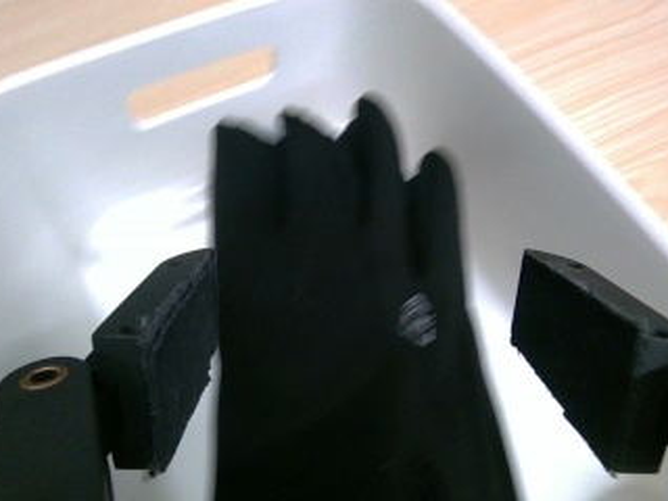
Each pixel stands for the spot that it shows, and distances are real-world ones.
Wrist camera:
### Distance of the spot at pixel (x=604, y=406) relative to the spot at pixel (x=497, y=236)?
About 154 mm.

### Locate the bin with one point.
(x=42, y=188)

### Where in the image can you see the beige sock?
Not in this picture.

